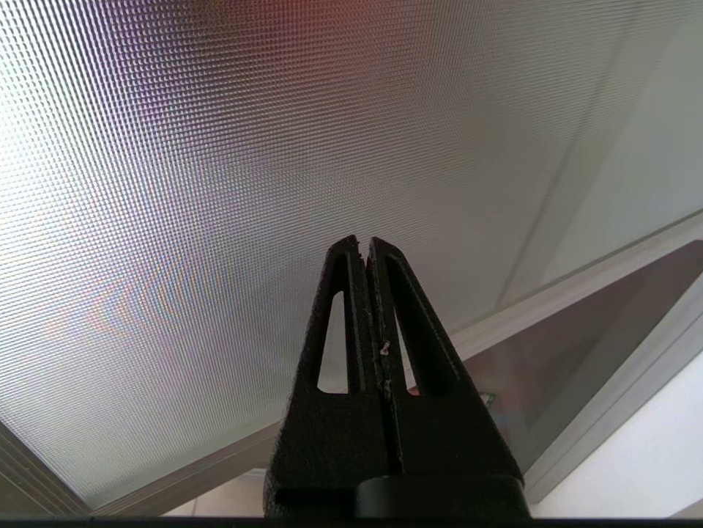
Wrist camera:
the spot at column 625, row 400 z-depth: 66 cm
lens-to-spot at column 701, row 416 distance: 57 cm
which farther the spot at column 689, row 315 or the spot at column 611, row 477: the spot at column 611, row 477
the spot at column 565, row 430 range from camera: 75 cm
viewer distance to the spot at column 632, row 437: 70 cm
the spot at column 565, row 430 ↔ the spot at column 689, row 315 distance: 30 cm
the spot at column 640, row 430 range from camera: 68 cm
